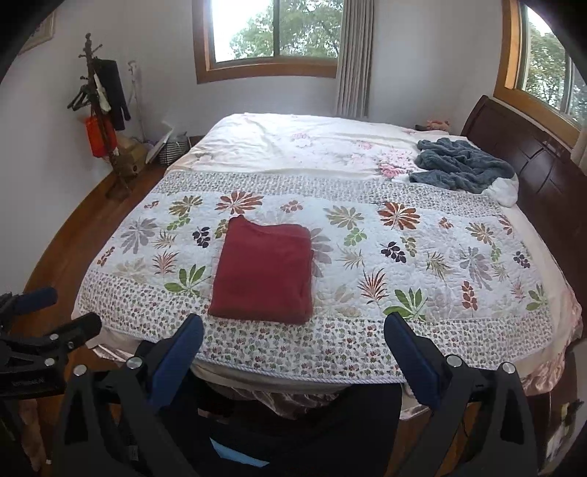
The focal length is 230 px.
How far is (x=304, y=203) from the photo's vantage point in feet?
2.757

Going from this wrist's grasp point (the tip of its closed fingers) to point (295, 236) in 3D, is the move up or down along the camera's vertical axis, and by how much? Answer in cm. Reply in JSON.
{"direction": "up", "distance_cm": 7.5}

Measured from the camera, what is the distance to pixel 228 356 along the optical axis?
1.483 ft

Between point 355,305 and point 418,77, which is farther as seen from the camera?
point 418,77

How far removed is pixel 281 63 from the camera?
1616 mm

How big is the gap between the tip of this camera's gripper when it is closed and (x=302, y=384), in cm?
39.8

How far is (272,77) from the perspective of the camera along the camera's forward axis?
1.729 metres

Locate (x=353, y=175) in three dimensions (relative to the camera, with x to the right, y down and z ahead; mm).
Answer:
(291, -352, 1010)

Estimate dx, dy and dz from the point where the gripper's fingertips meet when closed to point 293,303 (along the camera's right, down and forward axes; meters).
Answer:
(-0.001, 0.099, 0.415)

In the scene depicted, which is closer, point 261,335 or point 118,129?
point 261,335

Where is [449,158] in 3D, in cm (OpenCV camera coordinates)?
(92.0, -53.6, 100.7)

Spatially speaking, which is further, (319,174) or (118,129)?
(118,129)

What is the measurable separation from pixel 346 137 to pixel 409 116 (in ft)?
3.946

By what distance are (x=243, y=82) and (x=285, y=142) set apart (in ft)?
4.076

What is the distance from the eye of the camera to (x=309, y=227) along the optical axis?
74.7 centimetres

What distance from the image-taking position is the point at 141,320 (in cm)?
47.6

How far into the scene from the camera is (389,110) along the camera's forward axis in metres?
1.826

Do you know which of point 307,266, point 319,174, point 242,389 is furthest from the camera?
point 319,174

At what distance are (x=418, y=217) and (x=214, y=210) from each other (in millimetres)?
796

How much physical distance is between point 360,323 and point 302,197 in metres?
0.540

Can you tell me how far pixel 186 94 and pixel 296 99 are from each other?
1.218 metres

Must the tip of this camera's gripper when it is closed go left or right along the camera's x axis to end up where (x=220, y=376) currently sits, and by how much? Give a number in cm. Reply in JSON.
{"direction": "left", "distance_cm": 17.6}

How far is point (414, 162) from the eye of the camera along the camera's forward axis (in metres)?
1.126

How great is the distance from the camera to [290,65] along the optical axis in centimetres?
163.0

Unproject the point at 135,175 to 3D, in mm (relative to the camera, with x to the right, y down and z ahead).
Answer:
(-1762, -826, 1947)

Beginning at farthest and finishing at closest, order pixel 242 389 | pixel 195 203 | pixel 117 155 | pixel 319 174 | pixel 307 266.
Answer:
pixel 117 155 → pixel 319 174 → pixel 195 203 → pixel 307 266 → pixel 242 389

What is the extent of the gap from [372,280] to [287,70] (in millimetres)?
2135
